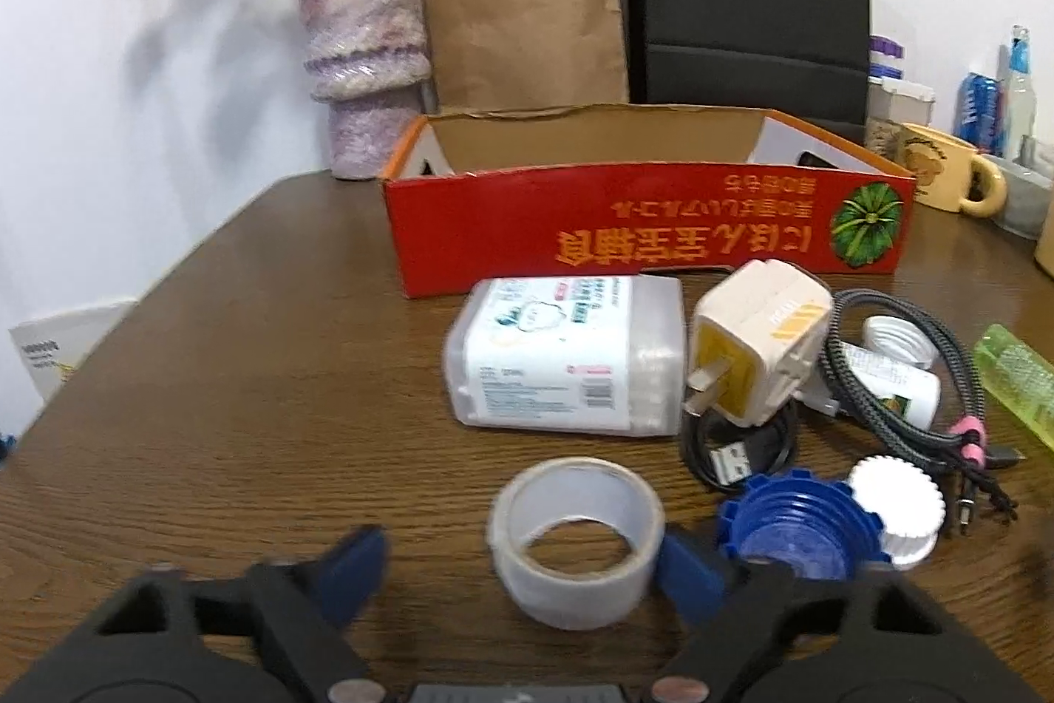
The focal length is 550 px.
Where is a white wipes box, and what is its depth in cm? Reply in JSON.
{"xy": [572, 355], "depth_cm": 18.2}
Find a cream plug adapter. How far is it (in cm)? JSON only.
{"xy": [760, 344], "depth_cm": 15.4}
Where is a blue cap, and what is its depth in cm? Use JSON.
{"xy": [794, 536], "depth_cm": 15.0}
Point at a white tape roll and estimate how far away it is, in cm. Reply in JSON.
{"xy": [577, 545], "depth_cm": 16.8}
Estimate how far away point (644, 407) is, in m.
0.186
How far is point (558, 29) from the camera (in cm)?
47.8
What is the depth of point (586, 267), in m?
0.299
